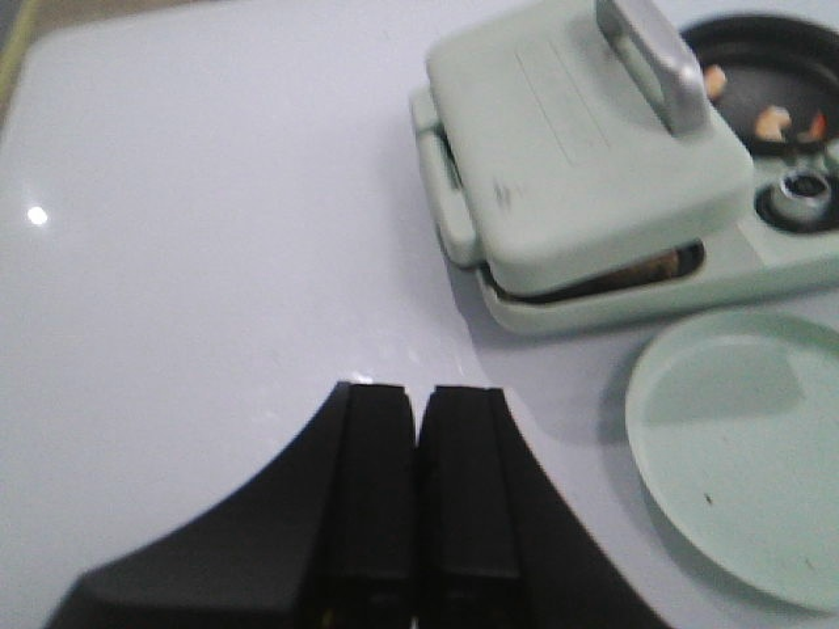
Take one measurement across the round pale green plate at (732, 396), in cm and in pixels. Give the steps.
Actual span ≈ 17.0 cm
Opposite edges: (732, 311), (732, 573)
Span in the image = 573 - 311 = 262 px
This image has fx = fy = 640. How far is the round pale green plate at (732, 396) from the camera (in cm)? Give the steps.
Distance from the camera = focal length · actual span / span in the image = 640 · 17.0 / 262 = 41.5 cm
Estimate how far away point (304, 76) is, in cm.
71.3
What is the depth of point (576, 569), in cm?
7.2
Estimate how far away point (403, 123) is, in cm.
64.5
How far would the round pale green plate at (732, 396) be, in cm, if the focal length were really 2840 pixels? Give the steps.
Distance from the camera = focal length · actual span / span in the image = 2840 · 17.0 / 262 = 184.3 cm
